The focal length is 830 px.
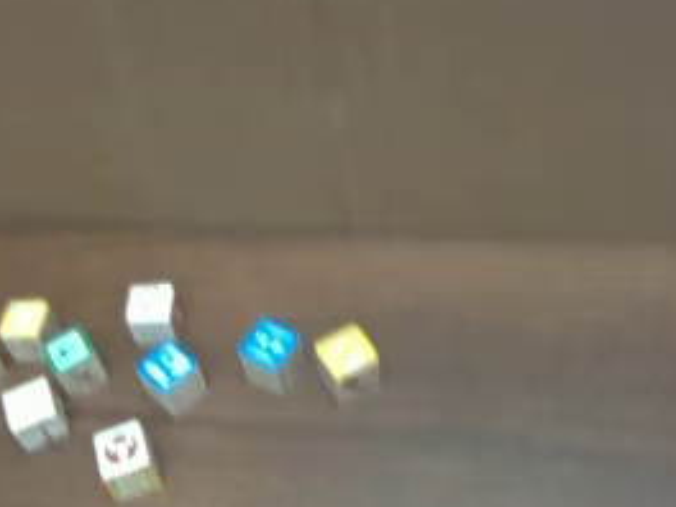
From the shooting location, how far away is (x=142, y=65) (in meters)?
0.540

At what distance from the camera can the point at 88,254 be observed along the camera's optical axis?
2.094ft

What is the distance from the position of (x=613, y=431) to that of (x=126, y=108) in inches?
14.70

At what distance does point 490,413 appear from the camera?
20.03 inches

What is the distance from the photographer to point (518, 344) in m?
0.540

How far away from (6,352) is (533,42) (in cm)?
40.8

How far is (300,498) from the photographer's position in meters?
0.484

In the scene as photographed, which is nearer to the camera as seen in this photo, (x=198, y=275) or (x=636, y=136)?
(x=636, y=136)

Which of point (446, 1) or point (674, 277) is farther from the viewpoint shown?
point (674, 277)

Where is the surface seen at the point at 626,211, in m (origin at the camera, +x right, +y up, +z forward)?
(0.188, 0.027, 0.573)

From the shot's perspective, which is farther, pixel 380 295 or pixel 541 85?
pixel 380 295

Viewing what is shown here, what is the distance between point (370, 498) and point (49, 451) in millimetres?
210

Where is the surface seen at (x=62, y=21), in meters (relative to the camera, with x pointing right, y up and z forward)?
(-0.178, 0.149, 0.523)

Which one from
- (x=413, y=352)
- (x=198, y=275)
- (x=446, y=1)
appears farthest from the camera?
(x=198, y=275)

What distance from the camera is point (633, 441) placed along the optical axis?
48.7 cm

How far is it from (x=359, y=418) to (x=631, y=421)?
0.513 feet

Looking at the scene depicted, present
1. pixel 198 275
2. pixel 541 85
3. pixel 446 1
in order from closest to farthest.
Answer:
pixel 446 1, pixel 541 85, pixel 198 275

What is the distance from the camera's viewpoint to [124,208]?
64.6cm

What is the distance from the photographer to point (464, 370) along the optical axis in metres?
0.532

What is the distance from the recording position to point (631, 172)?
54.8cm

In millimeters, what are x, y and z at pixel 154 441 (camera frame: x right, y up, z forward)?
(-118, -121, 519)

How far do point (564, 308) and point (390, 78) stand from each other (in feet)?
0.612

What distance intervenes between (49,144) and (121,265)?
0.345ft
